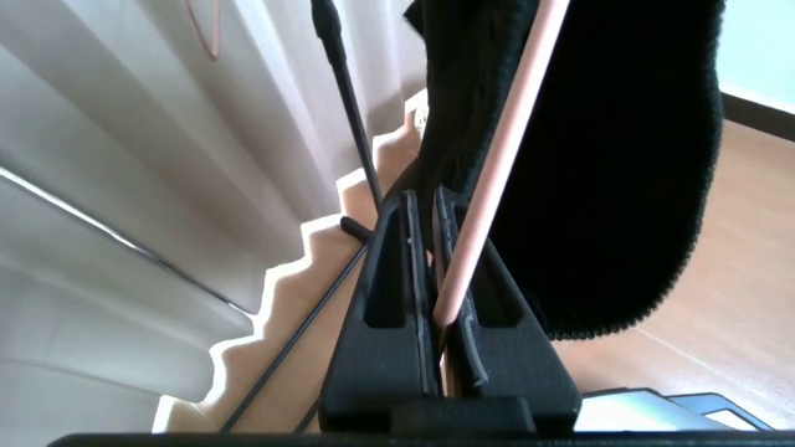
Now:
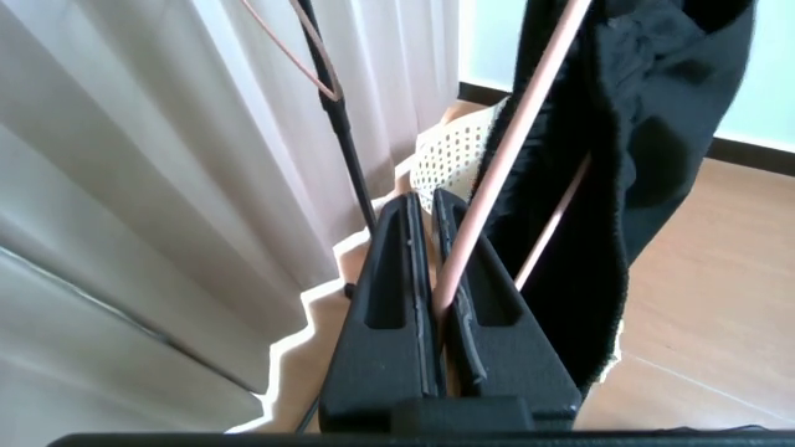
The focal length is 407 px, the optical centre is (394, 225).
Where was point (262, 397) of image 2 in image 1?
[254, 318]
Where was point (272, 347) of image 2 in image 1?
[268, 272]
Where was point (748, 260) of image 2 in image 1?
[755, 236]
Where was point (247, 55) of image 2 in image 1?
out of view
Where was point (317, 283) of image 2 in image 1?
[318, 216]
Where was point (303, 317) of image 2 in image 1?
[302, 247]
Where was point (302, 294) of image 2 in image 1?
[302, 226]
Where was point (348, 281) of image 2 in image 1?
[347, 215]
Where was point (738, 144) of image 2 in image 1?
[776, 112]
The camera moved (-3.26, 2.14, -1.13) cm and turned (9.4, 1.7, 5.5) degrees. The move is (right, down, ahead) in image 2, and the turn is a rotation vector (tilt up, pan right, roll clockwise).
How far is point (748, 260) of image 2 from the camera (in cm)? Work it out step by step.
In image 1: (755, 236)
Lens distortion: small
With the camera's turn undone = (755, 236) rotated by (-9.4, -1.7, -5.5) degrees = (740, 269)
Disparity in y = 269 − 260 = 9 px, too small to triangulate
Depth ≈ 118.2 cm
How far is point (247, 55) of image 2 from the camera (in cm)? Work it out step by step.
In image 1: out of view, so can't triangulate
Depth ≈ 70.6 cm
